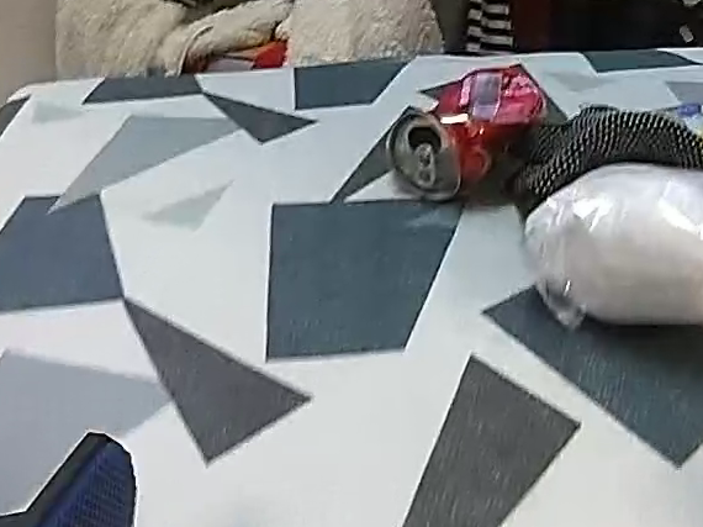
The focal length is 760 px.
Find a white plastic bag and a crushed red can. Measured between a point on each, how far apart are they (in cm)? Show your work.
White plastic bag: at (656, 246), depth ≈ 30.7 cm
Crushed red can: at (443, 151), depth ≈ 43.4 cm
Gap in the image plane ≈ 10.1 cm
Depth gap = 43.4 - 30.7 = 12.7 cm
Total distance = √(gap in the image plane² + depth gap²) = √(10.1² + 12.7²) = 16.2 cm
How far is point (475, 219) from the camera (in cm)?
43.8
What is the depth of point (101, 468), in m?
0.100
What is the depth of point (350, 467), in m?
0.279
